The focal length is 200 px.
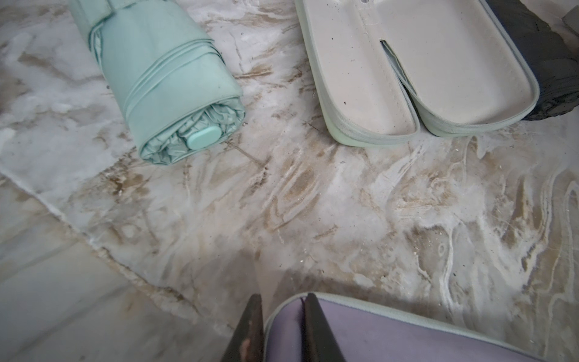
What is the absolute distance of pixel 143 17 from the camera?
124 millimetres

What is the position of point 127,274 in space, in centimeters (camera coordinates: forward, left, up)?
(11.0, 8.9, -4.9)

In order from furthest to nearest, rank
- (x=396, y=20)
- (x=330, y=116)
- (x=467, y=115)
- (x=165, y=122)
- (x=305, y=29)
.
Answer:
(x=396, y=20) > (x=467, y=115) > (x=305, y=29) > (x=330, y=116) > (x=165, y=122)

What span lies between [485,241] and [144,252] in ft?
0.76

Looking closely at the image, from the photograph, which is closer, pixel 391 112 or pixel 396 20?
pixel 391 112

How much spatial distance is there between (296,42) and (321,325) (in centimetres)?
20.3

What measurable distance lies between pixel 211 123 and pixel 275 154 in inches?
1.86

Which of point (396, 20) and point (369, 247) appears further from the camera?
point (396, 20)

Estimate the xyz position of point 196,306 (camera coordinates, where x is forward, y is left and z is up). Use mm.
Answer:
(110, 52, -65)

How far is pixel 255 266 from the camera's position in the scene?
121 mm

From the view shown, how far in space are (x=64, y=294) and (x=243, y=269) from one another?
3.62 inches

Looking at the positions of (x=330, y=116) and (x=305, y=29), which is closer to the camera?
(x=330, y=116)

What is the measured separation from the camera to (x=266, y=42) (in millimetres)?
184

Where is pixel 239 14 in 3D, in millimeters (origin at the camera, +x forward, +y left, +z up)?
(191, 45, 141)

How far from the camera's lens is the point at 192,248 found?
4.69 inches

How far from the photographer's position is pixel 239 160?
5.63 inches

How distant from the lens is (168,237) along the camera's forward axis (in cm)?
11.9

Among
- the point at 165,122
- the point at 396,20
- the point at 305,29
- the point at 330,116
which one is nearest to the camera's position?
the point at 165,122

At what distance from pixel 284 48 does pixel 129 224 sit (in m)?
0.17

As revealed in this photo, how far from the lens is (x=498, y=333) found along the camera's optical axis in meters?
0.13

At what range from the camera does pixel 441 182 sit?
0.543 ft

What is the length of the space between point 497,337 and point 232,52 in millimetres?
272

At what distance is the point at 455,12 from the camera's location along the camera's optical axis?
0.649 ft
